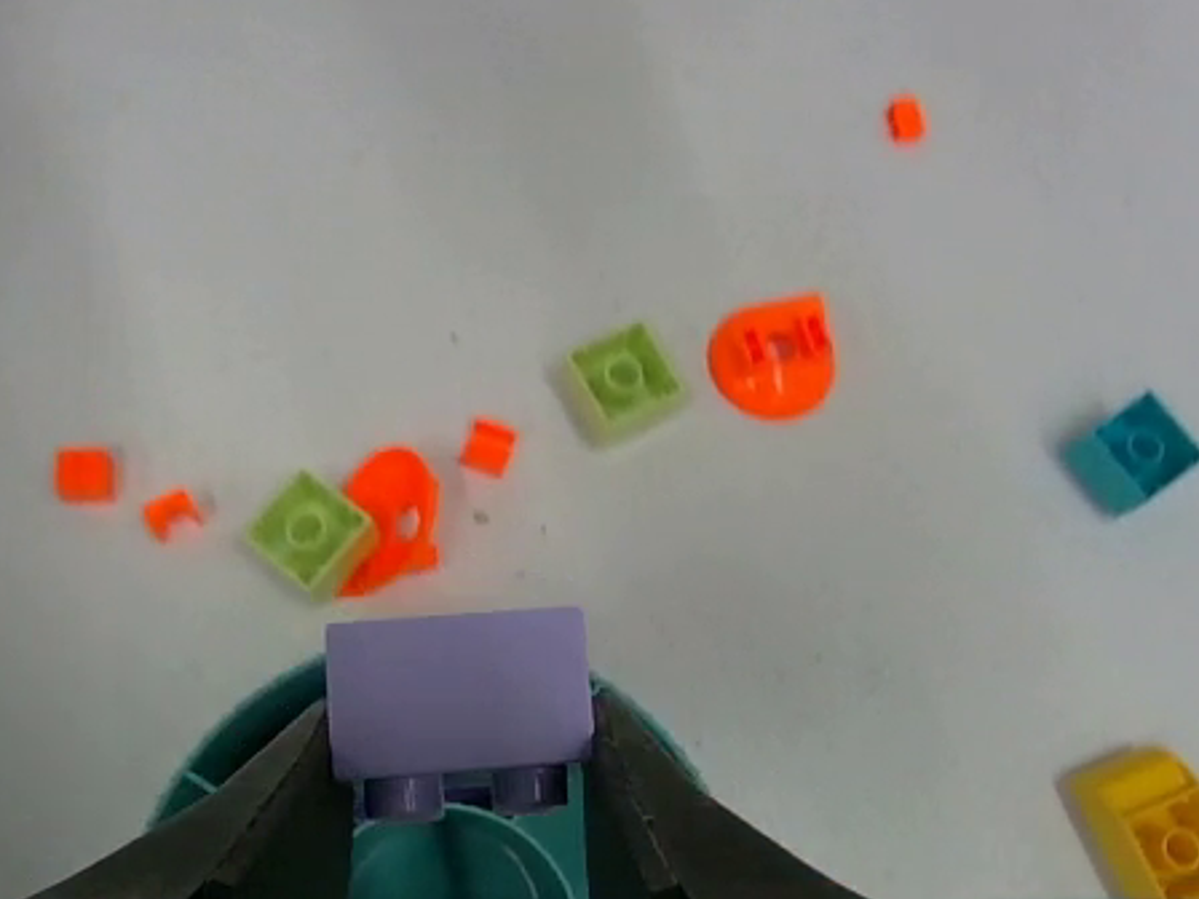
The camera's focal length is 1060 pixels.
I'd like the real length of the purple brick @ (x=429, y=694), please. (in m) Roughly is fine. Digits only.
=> 0.03
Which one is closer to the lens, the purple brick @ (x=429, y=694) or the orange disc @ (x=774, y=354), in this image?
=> purple brick
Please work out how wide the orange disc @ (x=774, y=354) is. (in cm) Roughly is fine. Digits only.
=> 4
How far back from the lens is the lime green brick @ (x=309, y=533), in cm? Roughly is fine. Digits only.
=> 35
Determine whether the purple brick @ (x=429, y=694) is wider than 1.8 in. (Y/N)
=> N.
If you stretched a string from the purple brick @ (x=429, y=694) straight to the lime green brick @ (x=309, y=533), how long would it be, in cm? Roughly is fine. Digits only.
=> 23
